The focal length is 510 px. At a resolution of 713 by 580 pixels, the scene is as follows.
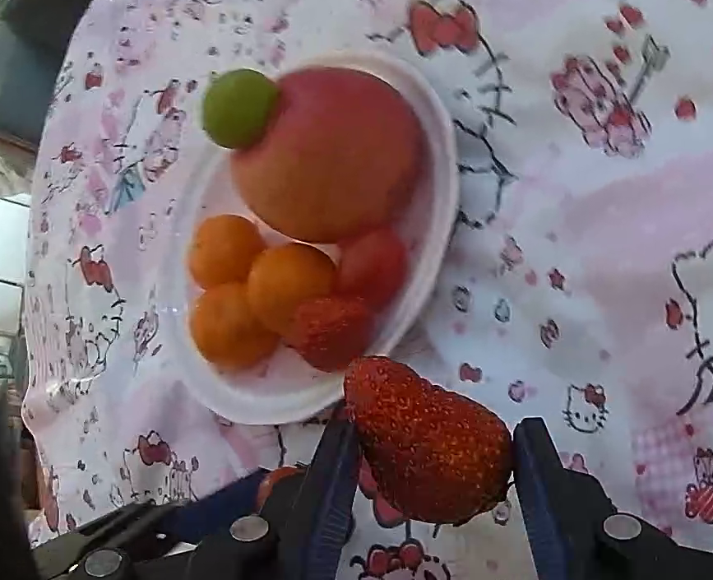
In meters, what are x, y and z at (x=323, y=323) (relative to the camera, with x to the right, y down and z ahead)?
(-0.013, 0.013, 0.195)

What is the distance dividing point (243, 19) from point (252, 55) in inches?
2.27

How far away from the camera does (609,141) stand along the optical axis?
0.545ft

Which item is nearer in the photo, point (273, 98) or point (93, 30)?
point (273, 98)

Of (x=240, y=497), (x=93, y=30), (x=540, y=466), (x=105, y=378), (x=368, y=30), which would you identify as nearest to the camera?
(x=540, y=466)

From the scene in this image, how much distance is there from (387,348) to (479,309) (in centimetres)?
3.8

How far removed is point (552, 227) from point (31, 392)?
1.653 ft

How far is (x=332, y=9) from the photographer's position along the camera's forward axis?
11.09 inches

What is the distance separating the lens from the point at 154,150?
1.170 ft

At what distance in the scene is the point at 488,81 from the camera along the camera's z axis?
20.3cm

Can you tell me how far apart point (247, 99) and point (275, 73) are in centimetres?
12.9

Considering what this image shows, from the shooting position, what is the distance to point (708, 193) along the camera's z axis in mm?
131

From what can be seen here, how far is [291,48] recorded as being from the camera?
0.968 ft

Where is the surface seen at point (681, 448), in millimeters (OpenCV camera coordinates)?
(93, 46, 120)

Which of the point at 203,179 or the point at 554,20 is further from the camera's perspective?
the point at 203,179

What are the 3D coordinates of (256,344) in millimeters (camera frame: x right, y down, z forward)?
(-49, 26, 244)

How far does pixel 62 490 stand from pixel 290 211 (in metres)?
0.319

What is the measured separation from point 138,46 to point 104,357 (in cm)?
31.6

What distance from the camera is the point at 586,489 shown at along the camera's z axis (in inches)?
3.31

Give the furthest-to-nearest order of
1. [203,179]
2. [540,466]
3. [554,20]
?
[203,179] > [554,20] > [540,466]

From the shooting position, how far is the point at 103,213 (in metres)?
0.390

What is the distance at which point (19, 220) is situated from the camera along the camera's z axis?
2.329 metres

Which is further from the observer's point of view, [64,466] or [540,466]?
[64,466]
